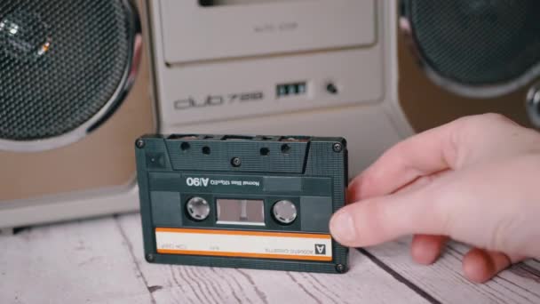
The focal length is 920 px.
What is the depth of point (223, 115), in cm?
51.9
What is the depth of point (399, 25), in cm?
53.0
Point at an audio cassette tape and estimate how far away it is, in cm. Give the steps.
Location: (242, 200)
Edges: (140, 195), (343, 205)
Apparent size = √((343 - 140)² + (205 - 195)²) = 203 px
True size ≈ 9.8 cm
Depth = focal length × true size / apparent size = 920 × 9.8 / 203 = 44.4 cm
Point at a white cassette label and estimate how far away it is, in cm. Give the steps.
Location: (244, 244)
Edges: (155, 240), (331, 247)
Apparent size = √((331 - 155)² + (247 - 240)²) = 176 px
True size ≈ 8.5 cm
Depth = focal length × true size / apparent size = 920 × 8.5 / 176 = 44.4 cm
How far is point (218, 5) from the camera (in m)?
0.51
